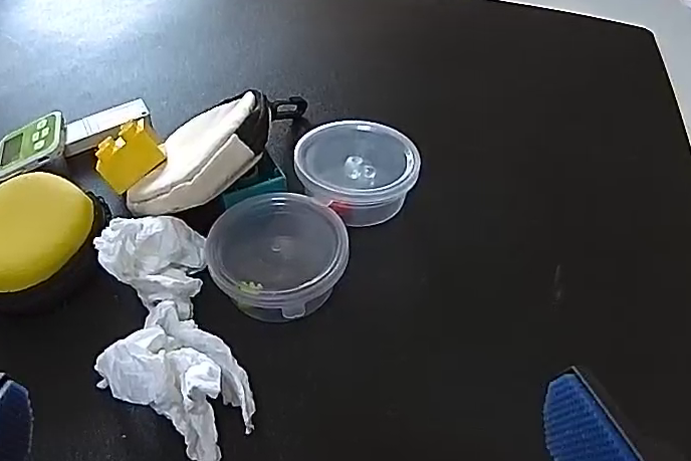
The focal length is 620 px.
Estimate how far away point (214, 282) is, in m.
0.25
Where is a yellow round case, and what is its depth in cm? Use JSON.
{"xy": [24, 236], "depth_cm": 26.9}
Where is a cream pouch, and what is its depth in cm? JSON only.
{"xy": [197, 156], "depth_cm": 26.9}
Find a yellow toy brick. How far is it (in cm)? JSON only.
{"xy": [128, 156], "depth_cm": 30.0}
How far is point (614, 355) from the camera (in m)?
0.23
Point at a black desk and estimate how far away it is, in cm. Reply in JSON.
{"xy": [487, 76], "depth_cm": 38.3}
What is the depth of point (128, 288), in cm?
28.0
